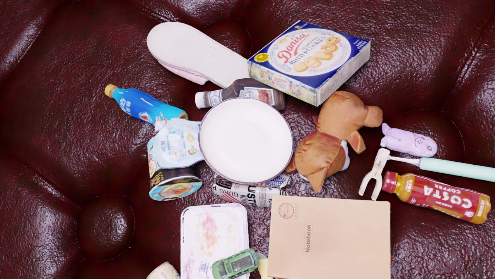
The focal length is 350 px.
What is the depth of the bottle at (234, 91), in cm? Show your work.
Endpoints: (195, 93), (283, 95)
Actual span ≈ 19.3 cm
Span in pixels = √((283 - 195)² + (95 - 93)²) = 88 px
Depth = focal length × actual span / span in pixels = 350 × 19.3 / 88 = 76.8 cm
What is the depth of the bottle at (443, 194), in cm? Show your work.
Endpoints: (383, 179), (489, 211)
Actual span ≈ 20.5 cm
Span in pixels = √((489 - 383)² + (211 - 179)²) = 111 px
Depth = focal length × actual span / span in pixels = 350 × 20.5 / 111 = 64.6 cm
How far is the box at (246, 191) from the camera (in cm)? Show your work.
Endpoints: (212, 184), (289, 185)
Actual span ≈ 16.0 cm
Span in pixels = √((289 - 212)² + (185 - 184)²) = 77 px
Depth = focal length × actual span / span in pixels = 350 × 16.0 / 77 = 72.7 cm
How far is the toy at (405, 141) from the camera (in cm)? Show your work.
Endpoints: (381, 131), (437, 148)
Actual span ≈ 11.4 cm
Span in pixels = √((437 - 381)² + (148 - 131)²) = 59 px
Depth = focal length × actual span / span in pixels = 350 × 11.4 / 59 = 67.6 cm
